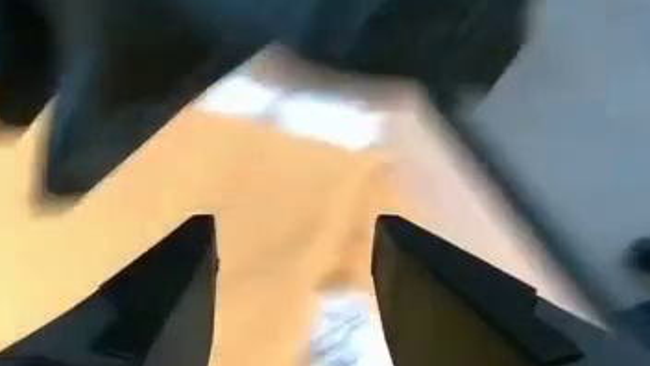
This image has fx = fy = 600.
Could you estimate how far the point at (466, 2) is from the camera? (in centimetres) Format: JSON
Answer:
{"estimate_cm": 9.0}
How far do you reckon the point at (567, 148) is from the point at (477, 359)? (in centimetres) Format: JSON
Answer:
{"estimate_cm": 127.3}
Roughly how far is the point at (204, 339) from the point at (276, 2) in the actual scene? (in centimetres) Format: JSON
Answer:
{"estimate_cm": 4.9}
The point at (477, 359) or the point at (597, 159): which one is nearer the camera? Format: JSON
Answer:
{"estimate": "point at (477, 359)"}
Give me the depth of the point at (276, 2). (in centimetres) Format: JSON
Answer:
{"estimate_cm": 7.9}
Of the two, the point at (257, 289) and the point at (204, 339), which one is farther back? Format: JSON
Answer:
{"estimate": "point at (257, 289)"}
